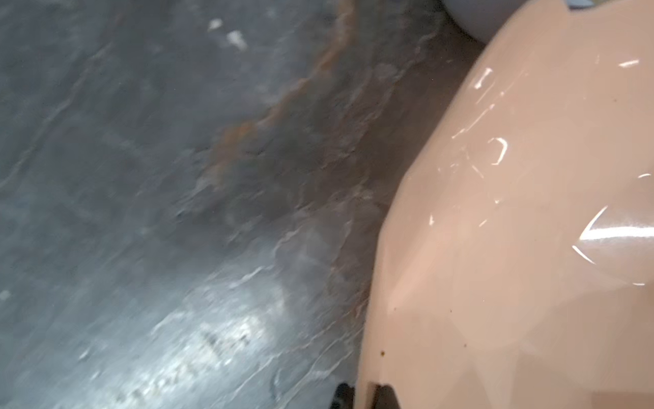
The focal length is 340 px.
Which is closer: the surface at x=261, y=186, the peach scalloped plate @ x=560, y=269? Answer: The surface at x=261, y=186.
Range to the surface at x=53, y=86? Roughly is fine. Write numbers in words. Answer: Eleven centimetres.
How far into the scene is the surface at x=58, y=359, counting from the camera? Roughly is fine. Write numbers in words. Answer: Thirteen centimetres.
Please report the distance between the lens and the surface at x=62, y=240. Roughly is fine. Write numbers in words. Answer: Twelve centimetres.
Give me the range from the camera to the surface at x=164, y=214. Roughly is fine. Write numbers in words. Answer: Thirteen centimetres.
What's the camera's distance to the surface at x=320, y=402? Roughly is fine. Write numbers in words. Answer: Sixteen centimetres.
